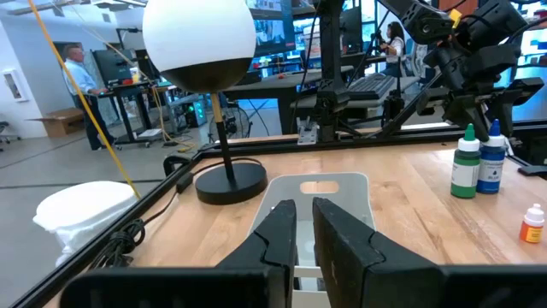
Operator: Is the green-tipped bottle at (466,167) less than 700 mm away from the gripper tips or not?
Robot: Yes.
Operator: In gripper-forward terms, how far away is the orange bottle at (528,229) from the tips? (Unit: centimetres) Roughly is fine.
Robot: Approx. 19 cm.
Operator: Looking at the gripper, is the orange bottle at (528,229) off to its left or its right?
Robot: Right.
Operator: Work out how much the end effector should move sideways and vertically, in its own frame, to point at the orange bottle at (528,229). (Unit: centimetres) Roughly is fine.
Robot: 30 cm to the right and 14 cm down.
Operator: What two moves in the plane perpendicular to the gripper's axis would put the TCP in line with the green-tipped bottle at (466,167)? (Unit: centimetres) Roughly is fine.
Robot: 29 cm to the right and 11 cm down.
